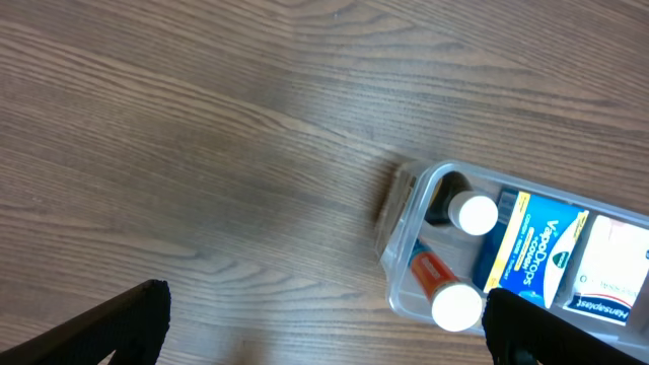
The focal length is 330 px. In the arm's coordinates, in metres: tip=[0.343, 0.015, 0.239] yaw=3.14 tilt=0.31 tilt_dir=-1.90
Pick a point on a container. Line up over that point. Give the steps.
Container: pixel (402, 227)
Going straight down, the gripper lands at: (300, 177)
Gap right in the picture ≈ 0.083 m
Gap up in the picture ≈ -0.032 m
Picture right, in the arm's axes = (cos(yaw), sin(yaw)) = (cos(3.14), sin(3.14)) = (-1.000, 0.002)
Picture up, in the arm's axes = (-sin(yaw), cos(yaw)) = (-0.002, -1.000)
Move = gap right · picture right + gap up · picture up = 0.083 · (-1.000, 0.002) + (-0.032) · (-0.002, -1.000) = (-0.083, 0.032) m
Goal = tip + move = (0.343, 0.015) + (-0.083, 0.032) = (0.260, 0.047) m
Length of the move = √((-0.083)² + 0.032²) = 0.089 m
Lined up already (within 0.02 m)? 0.089 ≥ 0.02, so no
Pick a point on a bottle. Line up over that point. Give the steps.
Bottle: pixel (462, 208)
Going straight down, the gripper lands at: (300, 177)
Gap right in the picture ≈ 0.114 m
Gap up in the picture ≈ -0.007 m
Picture right, in the arm's axes = (cos(yaw), sin(yaw)) = (cos(3.14), sin(3.14)) = (-1.000, 0.002)
Picture up, in the arm's axes = (-sin(yaw), cos(yaw)) = (-0.002, -1.000)
Move = gap right · picture right + gap up · picture up = 0.114 · (-1.000, 0.002) + (-0.007) · (-0.002, -1.000) = (-0.114, 0.007) m
Goal = tip + move = (0.343, 0.015) + (-0.114, 0.007) = (0.229, 0.022) m
Length of the move = √((-0.114)² + 0.007²) = 0.114 m
Lined up already (within 0.02 m)? 0.114 ≥ 0.02, so no
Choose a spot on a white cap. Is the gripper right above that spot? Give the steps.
White cap: pixel (456, 309)
Going straight down, the gripper lands at: (300, 177)
Gap right in the picture ≈ 0.102 m
Gap up in the picture ≈ -0.071 m
Picture right, in the arm's axes = (cos(yaw), sin(yaw)) = (cos(3.14), sin(3.14)) = (-1.000, 0.002)
Picture up, in the arm's axes = (-sin(yaw), cos(yaw)) = (-0.002, -1.000)
Move = gap right · picture right + gap up · picture up = 0.102 · (-1.000, 0.002) + (-0.071) · (-0.002, -1.000) = (-0.102, 0.071) m
Goal = tip + move = (0.343, 0.015) + (-0.102, 0.071) = (0.241, 0.086) m
Length of the move = √((-0.102)² + 0.071²) = 0.124 m
Lined up (within 0.02 m)? 0.124 ≥ 0.02, so no
